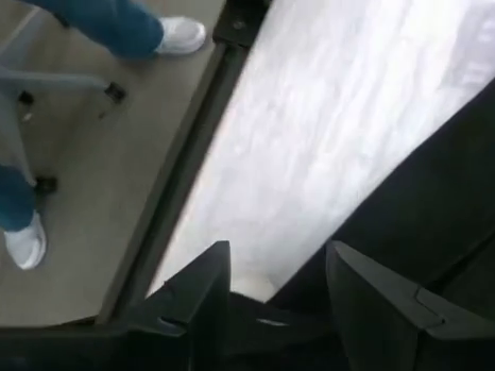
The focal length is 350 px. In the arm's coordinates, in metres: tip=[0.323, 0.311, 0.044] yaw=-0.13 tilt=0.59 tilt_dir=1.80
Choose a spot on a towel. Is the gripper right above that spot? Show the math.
Towel: pixel (480, 191)
Spot straight below the gripper: (293, 253)
Offset right in the image: about 0.074 m
Offset up in the image: about 0.024 m
Image right, in the arm's axes = (cos(yaw), sin(yaw)) = (cos(-0.13), sin(-0.13)) = (0.992, -0.130)
Image up, in the arm's axes = (-sin(yaw), cos(yaw)) = (0.130, 0.992)
Move = offset right * image right + offset up * image up = 0.074 * (0.992, -0.130) + 0.024 * (0.130, 0.992) = (0.077, 0.014) m
Goal = tip + move = (0.323, 0.311) + (0.077, 0.014) = (0.400, 0.325) m
Distance to move = sqrt(0.077^2 + 0.014^2) = 0.078 m
Lined up (within 0.02 m)? 0.078 >= 0.02, so no
